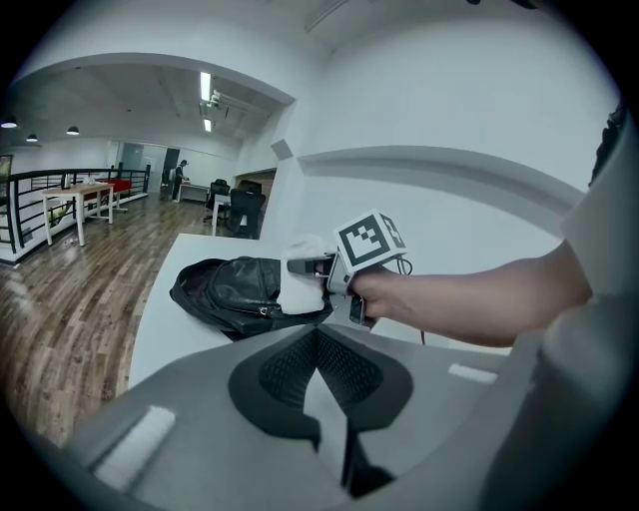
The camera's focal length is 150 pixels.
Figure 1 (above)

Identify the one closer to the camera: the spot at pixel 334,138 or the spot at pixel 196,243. the spot at pixel 196,243
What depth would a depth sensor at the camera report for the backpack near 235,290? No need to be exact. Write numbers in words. two hundred ninety millimetres
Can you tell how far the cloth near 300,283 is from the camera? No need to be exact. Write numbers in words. two hundred fifty-five millimetres
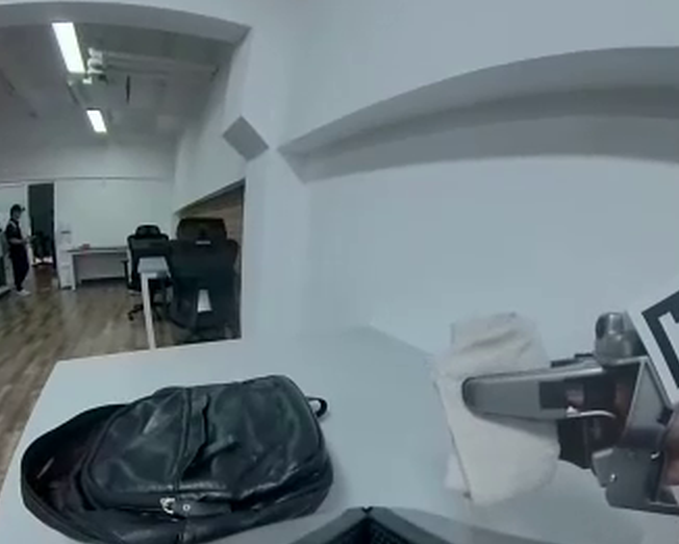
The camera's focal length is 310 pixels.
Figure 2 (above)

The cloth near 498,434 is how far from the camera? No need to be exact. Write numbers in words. one hundred ninety-five millimetres
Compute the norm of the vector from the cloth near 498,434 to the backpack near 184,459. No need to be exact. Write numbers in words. three hundred three millimetres
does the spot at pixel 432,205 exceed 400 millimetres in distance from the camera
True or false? true
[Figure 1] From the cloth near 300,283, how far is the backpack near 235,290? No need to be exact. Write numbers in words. one hundred forty-eight millimetres
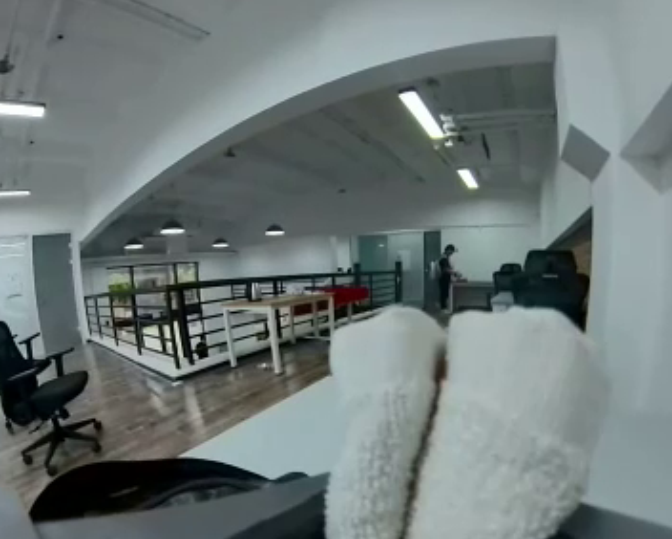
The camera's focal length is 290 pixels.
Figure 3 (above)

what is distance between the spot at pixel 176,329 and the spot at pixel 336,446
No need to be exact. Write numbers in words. three thousand five hundred fifty-seven millimetres
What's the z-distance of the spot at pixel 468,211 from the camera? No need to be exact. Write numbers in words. five thousand one hundred seventy-six millimetres
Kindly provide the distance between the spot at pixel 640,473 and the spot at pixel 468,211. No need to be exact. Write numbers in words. five thousand six hundred seventeen millimetres
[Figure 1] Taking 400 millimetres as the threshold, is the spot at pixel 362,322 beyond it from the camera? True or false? false
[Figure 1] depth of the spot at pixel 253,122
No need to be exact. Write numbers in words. three thousand four hundred forty-three millimetres
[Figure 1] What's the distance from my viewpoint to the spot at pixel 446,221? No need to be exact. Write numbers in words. five hundred eighty-eight millimetres
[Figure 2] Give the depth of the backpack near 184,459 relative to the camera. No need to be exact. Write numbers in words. two hundred sixty-nine millimetres
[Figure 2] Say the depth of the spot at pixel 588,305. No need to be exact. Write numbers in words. five hundred fifty-six millimetres
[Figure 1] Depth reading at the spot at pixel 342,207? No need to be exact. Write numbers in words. one thousand one hundred fourteen millimetres
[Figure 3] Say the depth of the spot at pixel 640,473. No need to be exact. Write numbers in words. one hundred seventy millimetres
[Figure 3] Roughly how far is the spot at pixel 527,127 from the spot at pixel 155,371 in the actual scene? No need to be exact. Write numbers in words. five thousand two hundred twenty-four millimetres
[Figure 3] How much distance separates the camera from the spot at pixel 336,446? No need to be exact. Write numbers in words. three hundred seventy-two millimetres
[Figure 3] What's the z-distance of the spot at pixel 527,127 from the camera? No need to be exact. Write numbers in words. two thousand eight hundred thirty-four millimetres
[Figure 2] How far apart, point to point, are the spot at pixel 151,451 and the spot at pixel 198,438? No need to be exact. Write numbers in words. sixty-one millimetres
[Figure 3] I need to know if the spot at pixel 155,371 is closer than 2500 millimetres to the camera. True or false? false
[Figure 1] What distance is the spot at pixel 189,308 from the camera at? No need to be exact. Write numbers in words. two hundred twelve millimetres
